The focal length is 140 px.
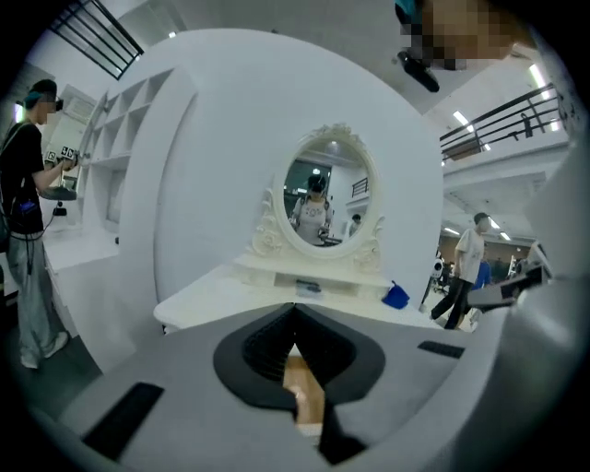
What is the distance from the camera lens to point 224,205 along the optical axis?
660 mm

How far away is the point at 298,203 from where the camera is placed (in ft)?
2.185

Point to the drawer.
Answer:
(304, 385)

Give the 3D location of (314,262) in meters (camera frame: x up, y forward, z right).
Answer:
(-0.126, 0.663, 0.095)

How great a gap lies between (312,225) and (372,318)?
1.572ft

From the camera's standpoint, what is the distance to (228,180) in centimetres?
64.9

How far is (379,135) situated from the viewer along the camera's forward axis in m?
0.648

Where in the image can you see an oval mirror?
(324, 199)

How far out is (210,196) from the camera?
25.75 inches

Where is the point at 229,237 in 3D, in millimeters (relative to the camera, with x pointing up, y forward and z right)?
(-6, 676, -338)

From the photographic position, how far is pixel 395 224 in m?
0.688

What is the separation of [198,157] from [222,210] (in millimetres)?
360

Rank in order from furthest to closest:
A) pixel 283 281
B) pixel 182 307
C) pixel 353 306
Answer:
pixel 283 281 > pixel 353 306 > pixel 182 307

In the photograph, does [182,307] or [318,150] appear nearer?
[182,307]

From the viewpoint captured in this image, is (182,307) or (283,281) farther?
(283,281)

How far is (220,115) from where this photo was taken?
617mm

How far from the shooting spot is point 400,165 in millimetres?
669

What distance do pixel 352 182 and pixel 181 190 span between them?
0.947m

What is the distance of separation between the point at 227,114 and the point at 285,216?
28.19 inches
